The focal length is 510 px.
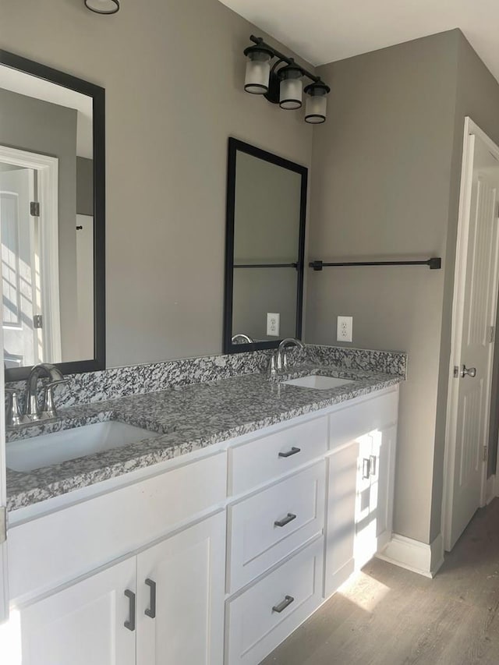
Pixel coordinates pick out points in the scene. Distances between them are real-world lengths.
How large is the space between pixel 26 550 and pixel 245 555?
2.39 ft

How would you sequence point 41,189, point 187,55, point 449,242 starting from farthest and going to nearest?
point 449,242 → point 187,55 → point 41,189

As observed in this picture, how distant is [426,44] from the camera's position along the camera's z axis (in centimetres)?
225

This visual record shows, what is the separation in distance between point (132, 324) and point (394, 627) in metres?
1.52

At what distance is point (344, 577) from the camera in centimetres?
207

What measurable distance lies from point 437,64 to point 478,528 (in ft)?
7.67

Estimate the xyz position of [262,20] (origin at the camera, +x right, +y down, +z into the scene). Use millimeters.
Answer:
(54, -1304, 2139)

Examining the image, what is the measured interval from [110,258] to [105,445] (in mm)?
610

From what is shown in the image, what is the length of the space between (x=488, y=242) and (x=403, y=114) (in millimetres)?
836

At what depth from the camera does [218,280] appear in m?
2.13

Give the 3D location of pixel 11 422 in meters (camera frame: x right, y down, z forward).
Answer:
(-0.64, 0.24, 1.37)

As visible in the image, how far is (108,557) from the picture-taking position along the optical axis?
3.72 ft

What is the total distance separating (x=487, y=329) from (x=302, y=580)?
179 cm

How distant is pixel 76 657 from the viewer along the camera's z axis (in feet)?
3.55

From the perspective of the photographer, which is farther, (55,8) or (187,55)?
(187,55)

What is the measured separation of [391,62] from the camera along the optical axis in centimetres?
235

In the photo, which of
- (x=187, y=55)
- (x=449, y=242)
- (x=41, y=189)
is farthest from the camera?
(x=449, y=242)

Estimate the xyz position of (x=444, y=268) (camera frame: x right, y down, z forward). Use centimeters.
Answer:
(85, -28, 225)

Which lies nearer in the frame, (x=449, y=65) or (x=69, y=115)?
(x=69, y=115)

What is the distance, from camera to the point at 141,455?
119 centimetres

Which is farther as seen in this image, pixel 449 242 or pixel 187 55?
pixel 449 242

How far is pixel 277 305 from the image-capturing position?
249cm

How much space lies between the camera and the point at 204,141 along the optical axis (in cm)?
201
